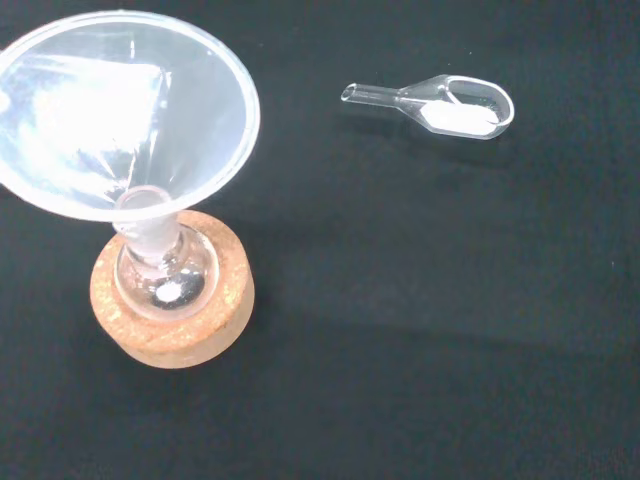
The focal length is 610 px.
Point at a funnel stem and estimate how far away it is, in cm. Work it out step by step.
Pixel: (356, 94)
Edges: (344, 91), (395, 98)
Size in the image = √((395 − 344)² + (98 − 91)²) = 51 px
Actual size ≈ 3.4 cm
Depth = focal length × actual size ÷ size in the image = 610 × 3.4 ÷ 51 = 40.7 cm
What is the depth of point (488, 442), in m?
0.294
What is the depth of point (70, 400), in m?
0.305
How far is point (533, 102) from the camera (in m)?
0.397
